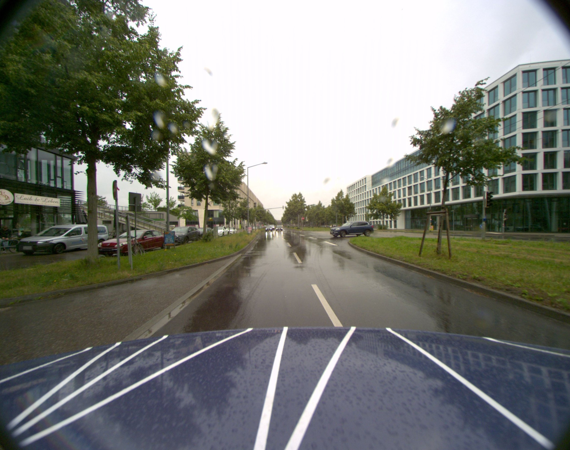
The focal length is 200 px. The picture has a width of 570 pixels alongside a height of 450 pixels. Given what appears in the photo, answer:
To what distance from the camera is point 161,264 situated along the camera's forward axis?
7373mm

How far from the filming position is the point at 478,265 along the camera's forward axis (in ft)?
23.0

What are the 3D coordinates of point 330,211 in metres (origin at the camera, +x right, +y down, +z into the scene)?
(13.66, -4.84, 62.02)

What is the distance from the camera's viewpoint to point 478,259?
841 cm

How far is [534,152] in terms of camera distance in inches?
1300

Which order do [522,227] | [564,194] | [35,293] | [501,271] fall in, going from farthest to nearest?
[522,227] > [564,194] > [501,271] > [35,293]

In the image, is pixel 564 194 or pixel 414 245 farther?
pixel 564 194

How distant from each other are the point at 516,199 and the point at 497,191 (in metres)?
4.15

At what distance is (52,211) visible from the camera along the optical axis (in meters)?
17.0

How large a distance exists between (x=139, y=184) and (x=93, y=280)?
435cm

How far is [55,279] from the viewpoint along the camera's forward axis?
19.5ft

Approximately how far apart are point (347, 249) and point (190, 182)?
44.6 ft

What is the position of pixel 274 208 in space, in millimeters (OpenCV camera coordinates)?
(-2723, -4673, 49010)

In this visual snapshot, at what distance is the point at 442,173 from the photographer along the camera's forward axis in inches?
256

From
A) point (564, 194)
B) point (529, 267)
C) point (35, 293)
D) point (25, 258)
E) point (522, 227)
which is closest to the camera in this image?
point (35, 293)

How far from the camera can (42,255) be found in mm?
12298

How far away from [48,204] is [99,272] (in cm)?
1650

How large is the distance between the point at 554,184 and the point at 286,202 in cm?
5209

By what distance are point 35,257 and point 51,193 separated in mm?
8732

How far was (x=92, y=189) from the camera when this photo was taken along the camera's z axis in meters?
6.74

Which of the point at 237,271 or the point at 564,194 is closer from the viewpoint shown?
the point at 237,271

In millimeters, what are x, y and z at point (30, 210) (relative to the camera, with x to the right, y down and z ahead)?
(-19501, -1270, 15241)

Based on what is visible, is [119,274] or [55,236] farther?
[55,236]
